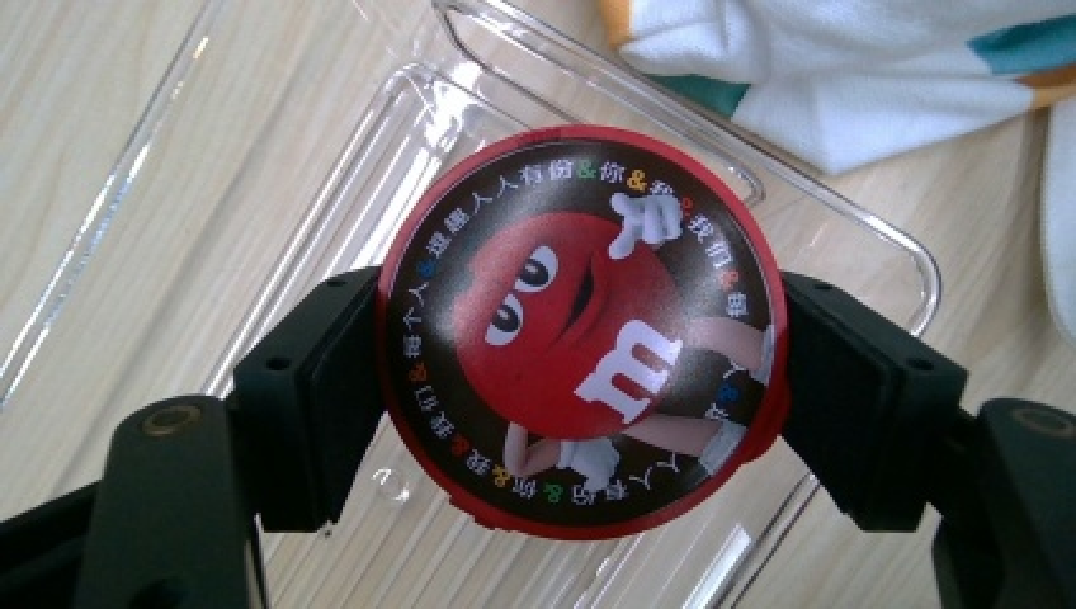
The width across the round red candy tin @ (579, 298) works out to 5.8 cm.
